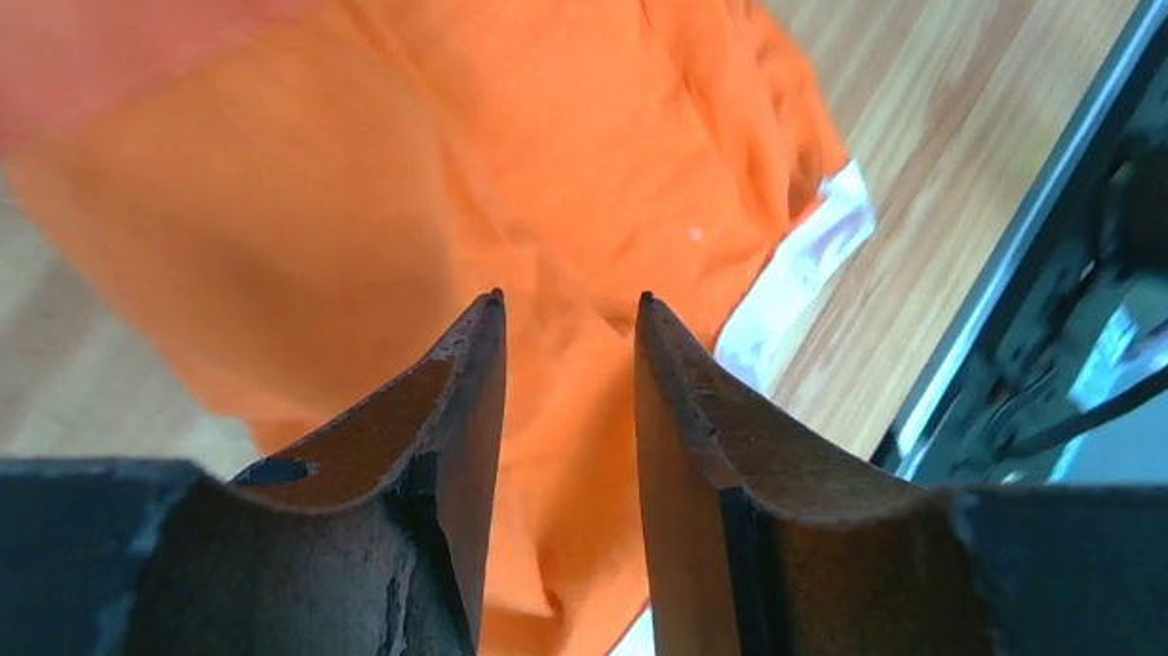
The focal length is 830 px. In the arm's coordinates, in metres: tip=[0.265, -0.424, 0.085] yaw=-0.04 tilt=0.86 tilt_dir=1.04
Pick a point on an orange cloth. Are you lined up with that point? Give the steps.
Orange cloth: at (381, 75)
Going straight down, the gripper lands at: (467, 261)
Offset right in the picture ~ -0.020 m
Offset up in the picture ~ 0.043 m
Picture right, in the arm's axes = (cos(yaw), sin(yaw)) = (cos(-0.04), sin(-0.04)) = (0.999, -0.040)
Picture up, in the arm's axes = (-sin(yaw), cos(yaw)) = (0.040, 0.999)
Move = offset right * picture right + offset up * picture up = -0.020 * (0.999, -0.040) + 0.043 * (0.040, 0.999) = (-0.018, 0.044) m
Goal = tip + move = (0.265, -0.424) + (-0.018, 0.044) = (0.247, -0.380) m
Length of the move = sqrt((-0.018)**2 + 0.044**2) = 0.048 m
Lined up (within 0.02 m)? 0.048 >= 0.02, so no
